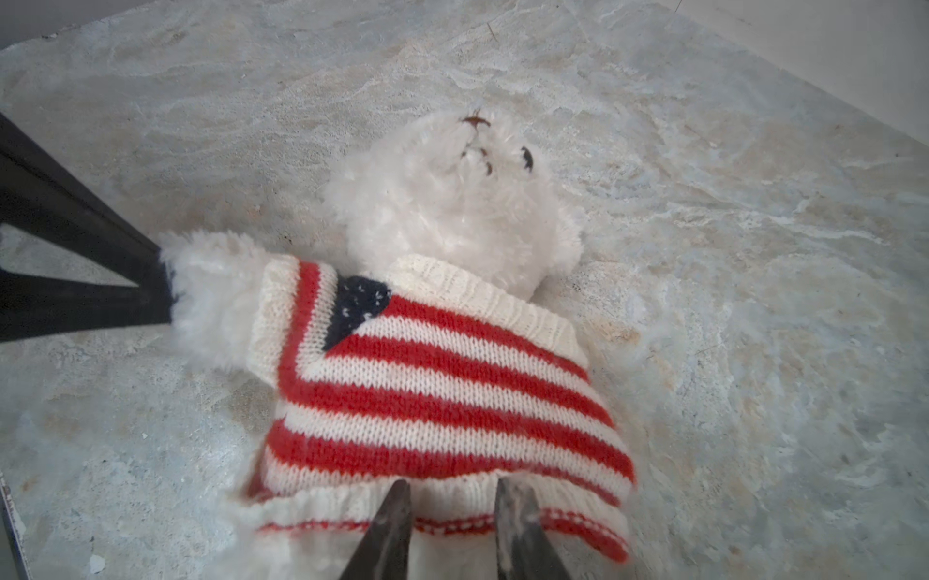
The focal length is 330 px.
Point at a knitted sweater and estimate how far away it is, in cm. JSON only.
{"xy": [430, 379], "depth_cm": 11.5}
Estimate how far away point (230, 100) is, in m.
0.30
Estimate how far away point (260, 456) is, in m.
0.11
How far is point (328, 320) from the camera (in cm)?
12.0
